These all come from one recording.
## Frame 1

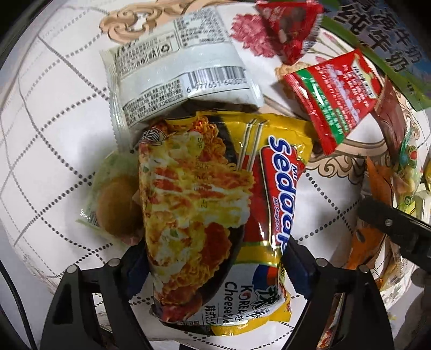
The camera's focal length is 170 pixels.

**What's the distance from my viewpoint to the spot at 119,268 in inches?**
2.6 inches.

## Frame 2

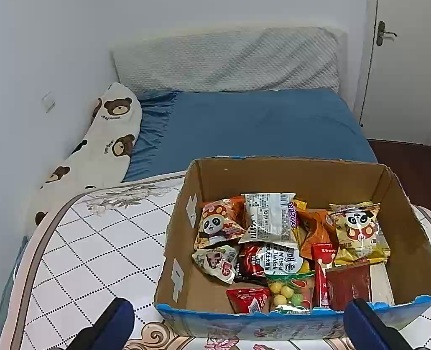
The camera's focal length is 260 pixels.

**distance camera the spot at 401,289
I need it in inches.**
10.7 inches.

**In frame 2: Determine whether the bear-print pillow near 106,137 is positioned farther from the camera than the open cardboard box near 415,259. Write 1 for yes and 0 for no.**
1

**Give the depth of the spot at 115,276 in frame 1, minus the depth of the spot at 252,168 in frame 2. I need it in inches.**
-13.8 inches.

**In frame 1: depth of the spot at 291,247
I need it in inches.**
3.4 inches.

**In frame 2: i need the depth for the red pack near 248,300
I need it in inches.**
12.0 inches.

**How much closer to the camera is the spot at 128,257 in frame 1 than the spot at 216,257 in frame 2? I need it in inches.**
11.4 inches.

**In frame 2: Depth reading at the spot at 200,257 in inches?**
14.6 inches.

